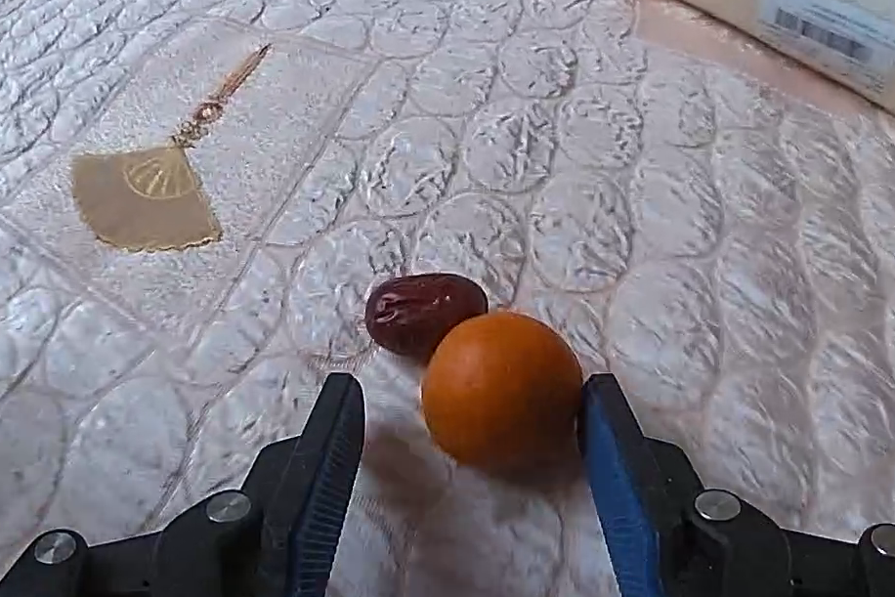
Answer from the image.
the orange_width (centimetres):
3
the orange distance from viewpoint (centimetres):
11
